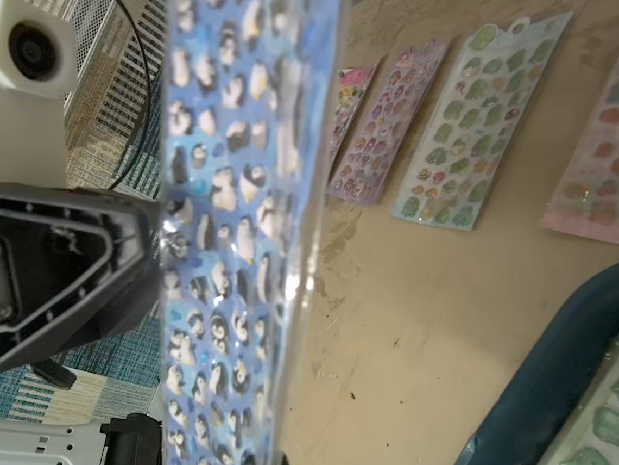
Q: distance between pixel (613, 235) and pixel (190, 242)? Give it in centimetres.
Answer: 27.7 cm
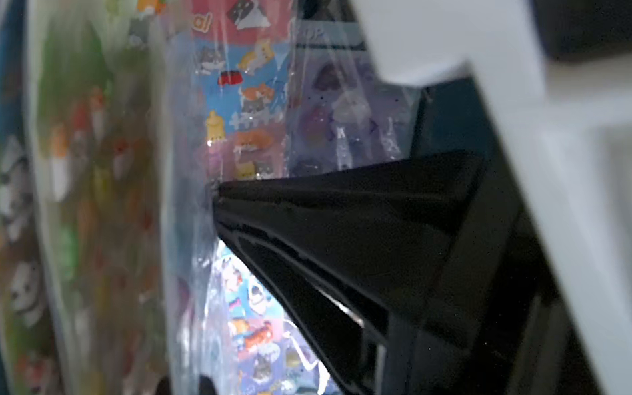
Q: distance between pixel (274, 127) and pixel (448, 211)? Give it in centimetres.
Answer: 5.6 cm
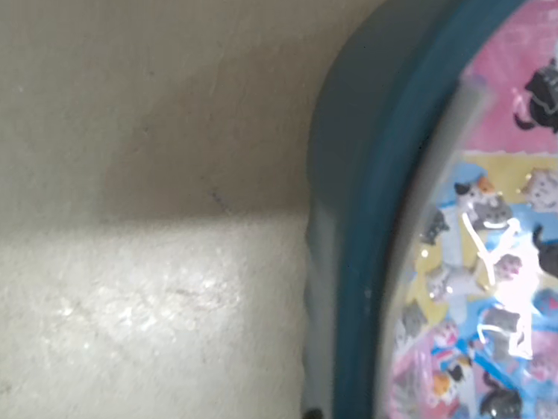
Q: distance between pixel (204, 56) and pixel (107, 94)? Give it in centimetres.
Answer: 2.2 cm
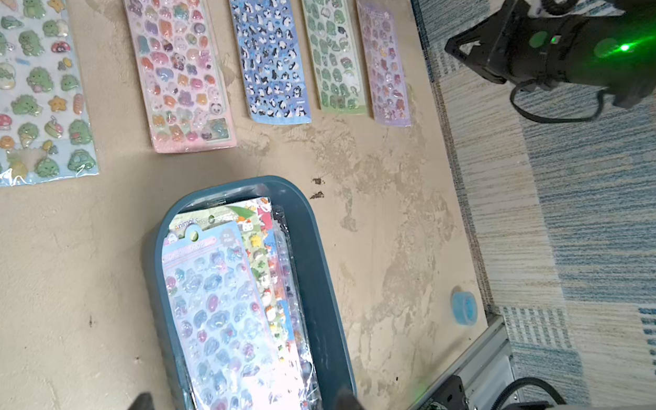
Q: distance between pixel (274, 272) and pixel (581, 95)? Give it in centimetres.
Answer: 56.8 cm
